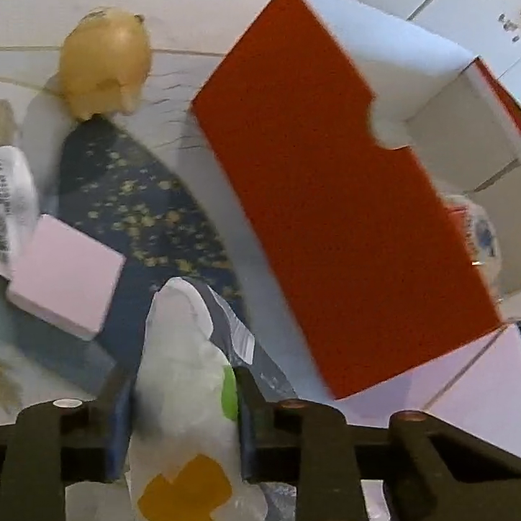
**Question:** Check this for me: is the pink block at pixel (68, 285) narrower than 8 centimeters? Yes or no?
**Answer:** Yes

**Question:** If we moved the pink block at pixel (68, 285) instead of the camera, which way sideways would it need to go to be horizontally centred in the photo?
**Answer:** Right

**Question:** To get the tan plush toy to the pink block at pixel (68, 285), which way does it have to go in the frame: down or up?
**Answer:** Down

